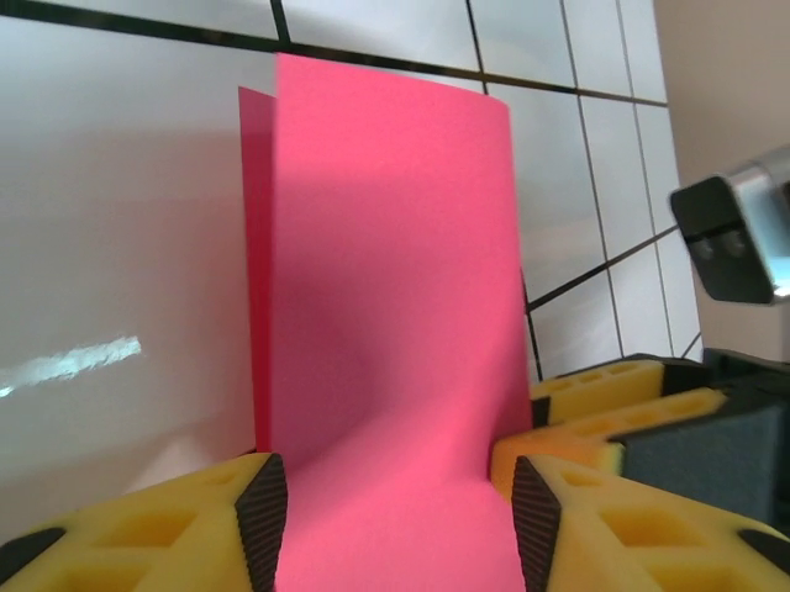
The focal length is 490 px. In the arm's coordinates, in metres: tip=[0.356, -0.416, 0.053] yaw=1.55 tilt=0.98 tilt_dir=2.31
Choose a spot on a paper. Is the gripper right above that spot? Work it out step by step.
Paper: at (383, 247)
Spot straight below the gripper: (324, 461)
Gap right in the picture: about 0.010 m
Gap up in the picture: about 0.049 m
Picture right, in the arm's axes = (cos(yaw), sin(yaw)) = (cos(1.55), sin(1.55)) = (0.021, 1.000)
Picture up, in the arm's axes = (-sin(yaw), cos(yaw)) = (-1.000, 0.021)
Move = gap right * picture right + gap up * picture up = 0.010 * (0.021, 1.000) + 0.049 * (-1.000, 0.021) = (-0.049, 0.011) m
New position = tip + move = (0.356, -0.416) + (-0.049, 0.011) = (0.307, -0.405) m
Length of the move = sqrt((-0.049)^2 + 0.011^2) = 0.050 m
Lined up (within 0.02 m)? 0.050 >= 0.02, so no
